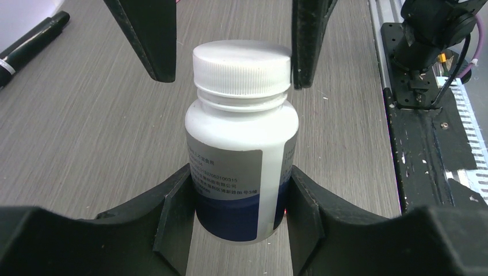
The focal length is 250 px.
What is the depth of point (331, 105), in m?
0.417
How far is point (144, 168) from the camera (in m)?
0.382
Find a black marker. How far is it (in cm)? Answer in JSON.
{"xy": [19, 54], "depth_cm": 48.1}
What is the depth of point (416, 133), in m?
0.382
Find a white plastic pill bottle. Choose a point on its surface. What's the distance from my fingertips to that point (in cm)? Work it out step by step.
Where the fingertips would meet: at (238, 169), depth ~ 14.9 cm
White plastic pill bottle: at (241, 120), depth ~ 9.2 cm
Ahead = object depth - fingertip depth = 9.2 - 14.9 = -5.7 cm
Right of the fingertips ~ 0.2 cm
Down from the fingertips ~ -2.5 cm
Total distance = sqrt(ahead**2 + right**2 + down**2) = sqrt((-5.7)**2 + 0.2**2 + (-2.5)**2) = 6.2 cm
